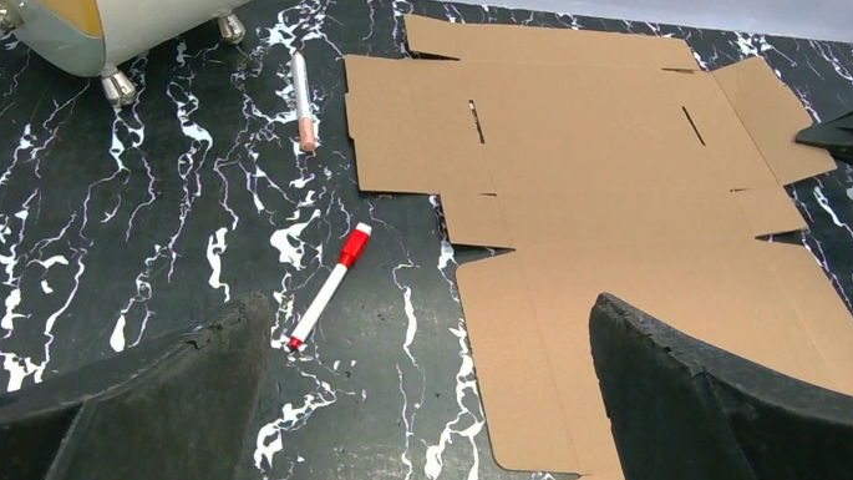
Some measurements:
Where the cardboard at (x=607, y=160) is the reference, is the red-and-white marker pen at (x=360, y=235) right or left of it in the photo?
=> left
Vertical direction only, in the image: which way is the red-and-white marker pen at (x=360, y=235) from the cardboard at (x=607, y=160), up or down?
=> down
